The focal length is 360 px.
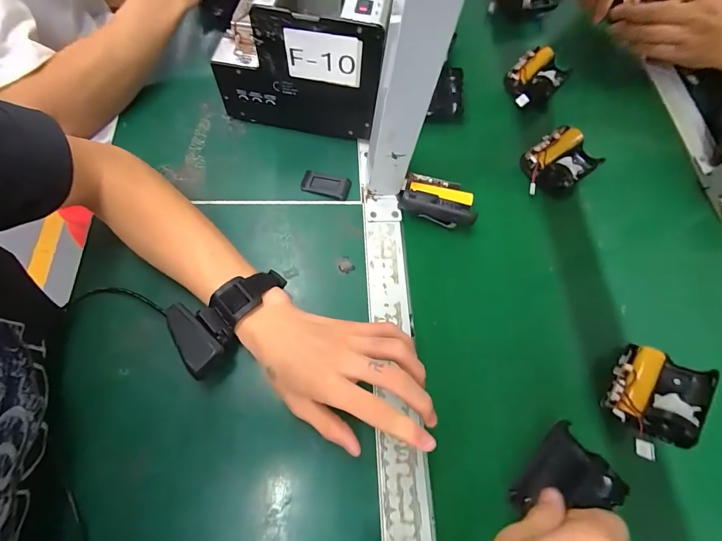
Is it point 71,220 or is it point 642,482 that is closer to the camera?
point 642,482

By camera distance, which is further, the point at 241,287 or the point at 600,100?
the point at 600,100

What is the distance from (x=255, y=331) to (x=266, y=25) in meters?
0.281

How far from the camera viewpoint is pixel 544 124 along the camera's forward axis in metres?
0.517

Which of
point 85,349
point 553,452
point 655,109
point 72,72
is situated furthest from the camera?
point 655,109

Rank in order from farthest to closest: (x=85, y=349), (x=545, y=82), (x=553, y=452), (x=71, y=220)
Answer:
(x=71, y=220)
(x=545, y=82)
(x=85, y=349)
(x=553, y=452)

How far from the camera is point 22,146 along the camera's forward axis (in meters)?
0.245

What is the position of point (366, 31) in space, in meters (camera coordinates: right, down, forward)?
(0.004, -0.215, 0.319)

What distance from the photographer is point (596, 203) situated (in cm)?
76.8

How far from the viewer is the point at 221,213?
39.5cm

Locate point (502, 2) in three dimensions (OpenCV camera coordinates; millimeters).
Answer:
(220, -424, 569)

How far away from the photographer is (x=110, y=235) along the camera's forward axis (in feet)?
1.161

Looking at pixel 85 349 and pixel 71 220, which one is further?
pixel 71 220

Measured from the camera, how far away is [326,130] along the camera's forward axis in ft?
1.435

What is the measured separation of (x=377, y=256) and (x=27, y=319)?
0.321m

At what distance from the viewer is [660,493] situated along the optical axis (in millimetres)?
485

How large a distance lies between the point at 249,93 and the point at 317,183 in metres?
0.127

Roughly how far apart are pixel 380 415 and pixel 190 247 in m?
0.221

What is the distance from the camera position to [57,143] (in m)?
0.264

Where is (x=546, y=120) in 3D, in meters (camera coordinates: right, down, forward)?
(0.259, -0.213, 0.515)

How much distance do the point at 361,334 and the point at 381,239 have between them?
135 mm

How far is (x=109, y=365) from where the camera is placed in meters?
0.327

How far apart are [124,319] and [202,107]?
0.279 meters
